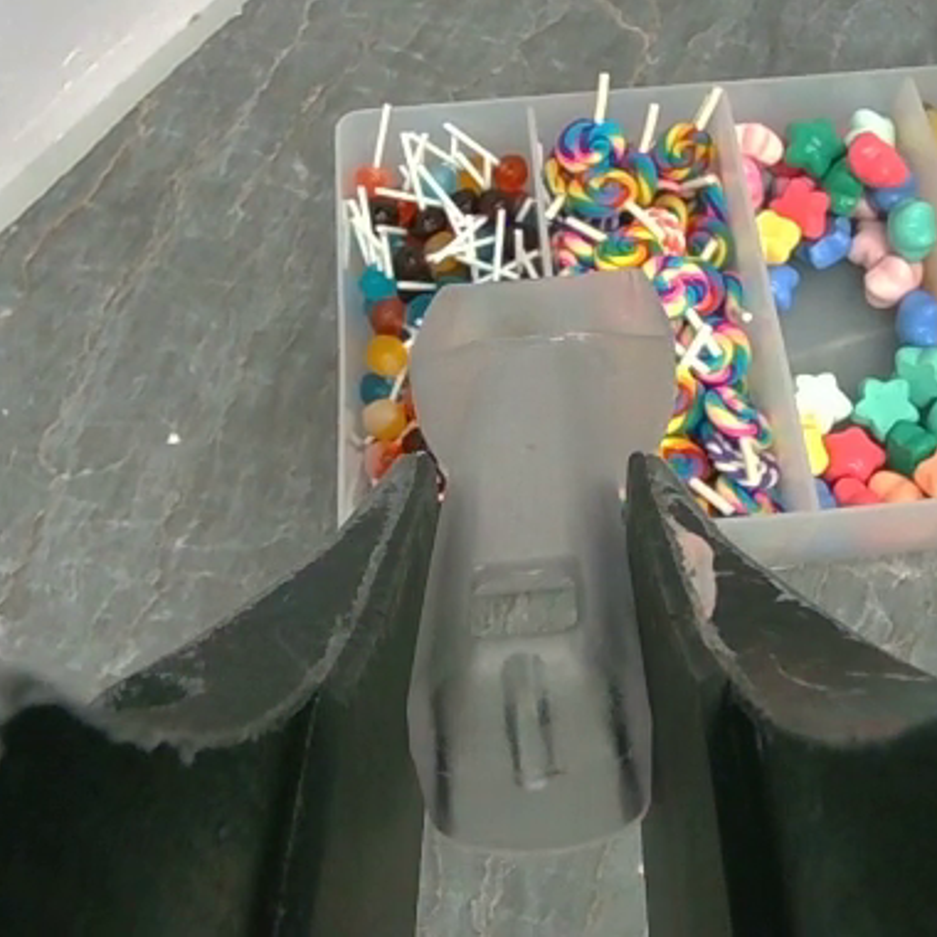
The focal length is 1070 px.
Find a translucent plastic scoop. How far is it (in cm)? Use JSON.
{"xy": [541, 356], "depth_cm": 13.7}
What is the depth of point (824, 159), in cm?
41.0
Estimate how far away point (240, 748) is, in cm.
4.7
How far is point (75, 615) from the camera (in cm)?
36.3
